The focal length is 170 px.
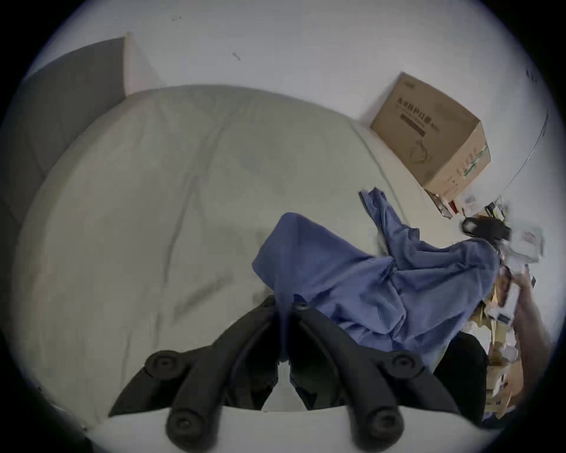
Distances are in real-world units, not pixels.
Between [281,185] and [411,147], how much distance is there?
2.858 feet

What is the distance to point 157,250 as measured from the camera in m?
0.176

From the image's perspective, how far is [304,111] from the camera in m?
0.619

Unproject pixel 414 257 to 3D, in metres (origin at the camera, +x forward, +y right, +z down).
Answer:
(0.254, 0.250, 0.057)

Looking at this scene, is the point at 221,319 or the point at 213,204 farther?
the point at 213,204

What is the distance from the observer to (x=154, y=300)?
0.475 ft

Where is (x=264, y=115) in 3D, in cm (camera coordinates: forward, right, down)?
(46.7, -6.2, -36.4)

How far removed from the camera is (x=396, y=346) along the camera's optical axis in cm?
18.7

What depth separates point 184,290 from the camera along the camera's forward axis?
0.165 meters

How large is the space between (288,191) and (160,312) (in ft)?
0.882

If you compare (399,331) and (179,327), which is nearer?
(179,327)

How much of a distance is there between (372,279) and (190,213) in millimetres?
296

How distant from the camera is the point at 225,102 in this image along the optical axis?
475 millimetres

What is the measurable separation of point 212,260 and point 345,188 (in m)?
0.307

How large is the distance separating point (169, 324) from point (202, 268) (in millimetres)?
80

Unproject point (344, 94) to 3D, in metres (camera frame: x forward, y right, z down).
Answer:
(0.746, 0.361, -0.790)

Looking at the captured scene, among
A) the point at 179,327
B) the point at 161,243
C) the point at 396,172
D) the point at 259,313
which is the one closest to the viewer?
the point at 259,313

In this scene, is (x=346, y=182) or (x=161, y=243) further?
(x=346, y=182)

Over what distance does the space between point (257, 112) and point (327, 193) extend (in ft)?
1.262

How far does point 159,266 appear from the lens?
0.547ft

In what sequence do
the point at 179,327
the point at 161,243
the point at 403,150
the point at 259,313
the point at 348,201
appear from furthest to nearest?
the point at 403,150 > the point at 348,201 > the point at 161,243 > the point at 179,327 > the point at 259,313

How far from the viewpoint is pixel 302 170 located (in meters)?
0.345

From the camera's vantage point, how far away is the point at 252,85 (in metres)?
0.658
